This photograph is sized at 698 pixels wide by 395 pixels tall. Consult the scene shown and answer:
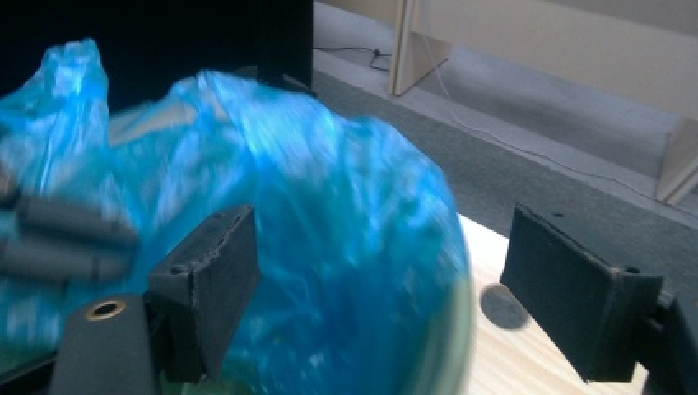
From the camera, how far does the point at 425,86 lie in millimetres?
1851

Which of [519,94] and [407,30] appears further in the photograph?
[519,94]

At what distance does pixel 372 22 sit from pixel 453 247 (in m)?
2.423

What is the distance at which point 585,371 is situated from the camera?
69mm

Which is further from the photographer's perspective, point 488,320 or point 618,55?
point 618,55

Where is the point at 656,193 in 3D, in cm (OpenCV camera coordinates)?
(119.2, -1.6, 137.5)

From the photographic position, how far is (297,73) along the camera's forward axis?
1621mm

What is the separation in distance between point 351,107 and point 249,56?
0.507 metres

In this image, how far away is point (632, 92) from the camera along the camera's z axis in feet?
3.978

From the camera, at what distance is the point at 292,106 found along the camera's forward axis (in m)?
0.179

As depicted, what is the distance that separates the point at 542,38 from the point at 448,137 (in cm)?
50.0

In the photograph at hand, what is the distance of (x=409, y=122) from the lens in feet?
5.384

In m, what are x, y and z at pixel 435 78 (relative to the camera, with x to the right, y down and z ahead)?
(0.466, -0.639, 1.912)

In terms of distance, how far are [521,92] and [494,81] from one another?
154mm

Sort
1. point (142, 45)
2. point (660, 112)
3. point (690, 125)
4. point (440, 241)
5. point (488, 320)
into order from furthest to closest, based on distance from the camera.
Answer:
point (660, 112)
point (690, 125)
point (142, 45)
point (488, 320)
point (440, 241)

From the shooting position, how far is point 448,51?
6.531 ft

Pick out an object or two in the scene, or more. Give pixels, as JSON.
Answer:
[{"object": "bag", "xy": [330, 204]}]

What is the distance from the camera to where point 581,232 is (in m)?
0.073
